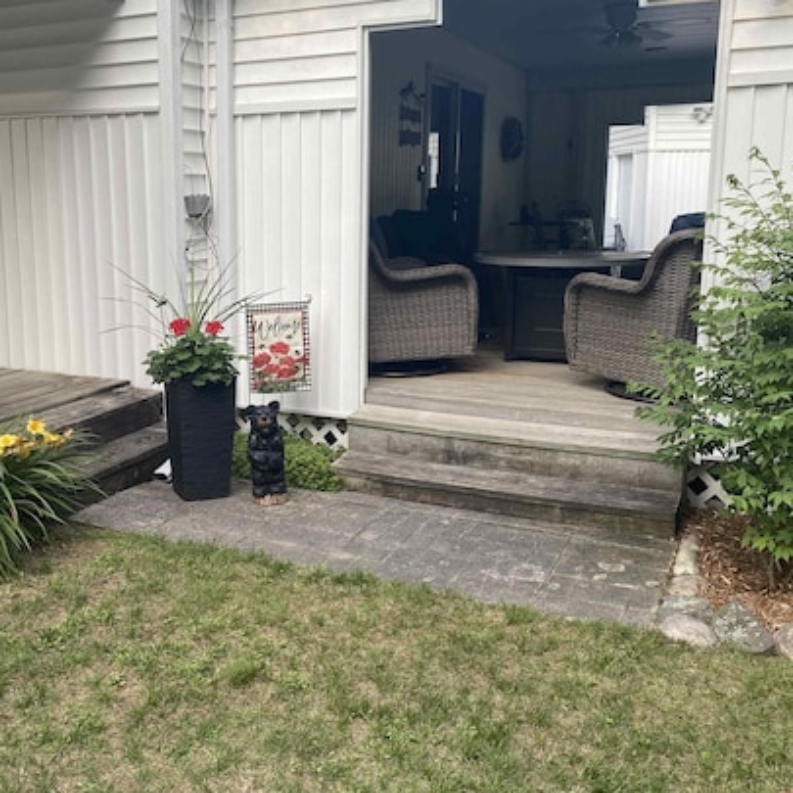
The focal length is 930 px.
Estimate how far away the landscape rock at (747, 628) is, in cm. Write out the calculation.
Opposite edges: (713, 618), (774, 643)
Physical size ≈ 21.2 cm
Apparent size = √((774 − 713)² + (643 − 618)²) = 66 px
Distance = focal length × physical size ÷ apparent size = 930 × 21.2 ÷ 66 = 298.7 cm
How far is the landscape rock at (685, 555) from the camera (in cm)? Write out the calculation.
Opposite edges: (685, 534), (686, 575)
Physical size ≈ 16.0 cm
Apparent size = √((686 − 685)² + (575 − 534)²) = 41 px
Distance = focal length × physical size ÷ apparent size = 930 × 16.0 ÷ 41 = 362.9 cm
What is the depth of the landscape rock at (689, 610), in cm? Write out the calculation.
Opposite edges: (657, 614), (711, 615)
Physical size ≈ 18.6 cm
Apparent size = √((711 − 657)² + (615 − 614)²) = 54 px
Distance = focal length × physical size ÷ apparent size = 930 × 18.6 ÷ 54 = 320.3 cm
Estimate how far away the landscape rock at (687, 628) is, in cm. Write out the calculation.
Opposite edges: (657, 625), (717, 640)
Physical size ≈ 20.0 cm
Apparent size = √((717 − 657)² + (640 − 625)²) = 62 px
Distance = focal length × physical size ÷ apparent size = 930 × 20.0 ÷ 62 = 300.0 cm
